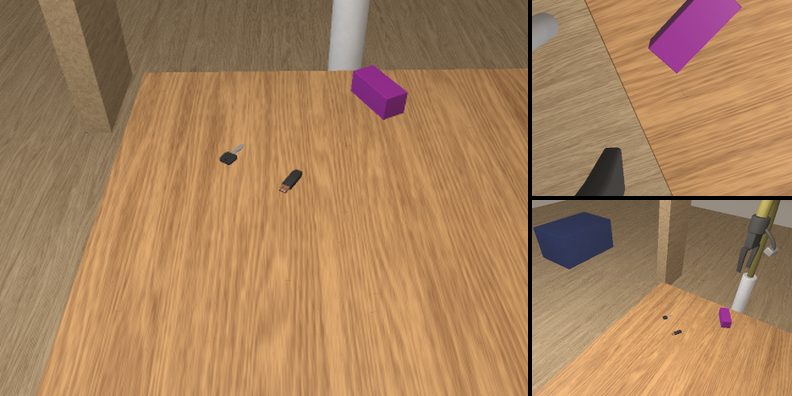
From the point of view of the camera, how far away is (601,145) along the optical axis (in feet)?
4.433

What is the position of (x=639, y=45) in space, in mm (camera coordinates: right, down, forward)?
(-27, -63, 404)

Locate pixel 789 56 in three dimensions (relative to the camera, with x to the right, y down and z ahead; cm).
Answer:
(15.8, -5.2, 40.6)

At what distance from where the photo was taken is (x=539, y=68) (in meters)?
1.231

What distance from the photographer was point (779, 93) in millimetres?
426

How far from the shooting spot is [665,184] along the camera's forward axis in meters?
1.421

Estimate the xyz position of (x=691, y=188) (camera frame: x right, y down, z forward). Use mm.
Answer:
(42, 128, 485)

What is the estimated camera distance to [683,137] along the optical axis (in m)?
0.453

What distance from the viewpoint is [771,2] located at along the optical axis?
0.381 meters

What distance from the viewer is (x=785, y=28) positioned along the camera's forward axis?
393 mm

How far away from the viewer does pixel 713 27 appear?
1.152 ft

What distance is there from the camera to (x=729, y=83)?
1.383 ft
